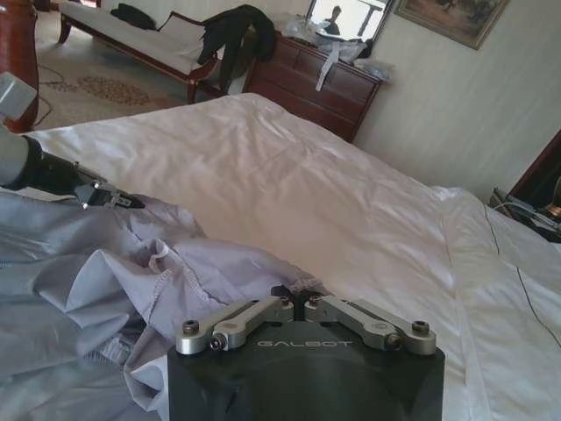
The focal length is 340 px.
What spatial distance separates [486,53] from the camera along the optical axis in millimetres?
2993

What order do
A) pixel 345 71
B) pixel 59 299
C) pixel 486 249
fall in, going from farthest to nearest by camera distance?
pixel 345 71 > pixel 486 249 > pixel 59 299

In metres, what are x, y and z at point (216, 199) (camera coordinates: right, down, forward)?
(-0.138, -0.031, 0.802)

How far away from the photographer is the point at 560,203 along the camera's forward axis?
82.38 inches

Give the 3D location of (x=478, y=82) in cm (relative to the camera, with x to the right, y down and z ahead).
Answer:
(183.7, -119.2, 309.3)

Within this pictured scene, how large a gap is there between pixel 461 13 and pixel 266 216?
124.76 inches

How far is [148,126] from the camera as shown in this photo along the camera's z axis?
0.986 meters

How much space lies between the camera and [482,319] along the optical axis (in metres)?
0.729

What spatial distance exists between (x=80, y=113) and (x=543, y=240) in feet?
8.956

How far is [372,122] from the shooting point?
351.0 centimetres

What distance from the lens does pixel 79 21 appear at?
3312 millimetres

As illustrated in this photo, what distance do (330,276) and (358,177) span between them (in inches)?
27.39

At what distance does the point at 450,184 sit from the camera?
3.482m

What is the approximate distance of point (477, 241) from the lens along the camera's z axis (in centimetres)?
108.5

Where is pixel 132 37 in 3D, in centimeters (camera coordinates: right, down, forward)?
(-135.9, -166.5, 322.5)

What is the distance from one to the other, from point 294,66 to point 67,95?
185.0 centimetres

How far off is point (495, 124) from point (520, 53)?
602mm

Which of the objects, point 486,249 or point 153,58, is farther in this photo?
point 153,58

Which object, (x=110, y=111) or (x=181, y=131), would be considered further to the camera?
(x=110, y=111)

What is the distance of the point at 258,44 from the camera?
301.3 cm

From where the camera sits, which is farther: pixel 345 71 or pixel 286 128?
pixel 345 71

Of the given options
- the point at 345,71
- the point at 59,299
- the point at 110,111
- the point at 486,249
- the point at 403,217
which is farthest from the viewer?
the point at 345,71

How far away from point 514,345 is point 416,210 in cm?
68.3
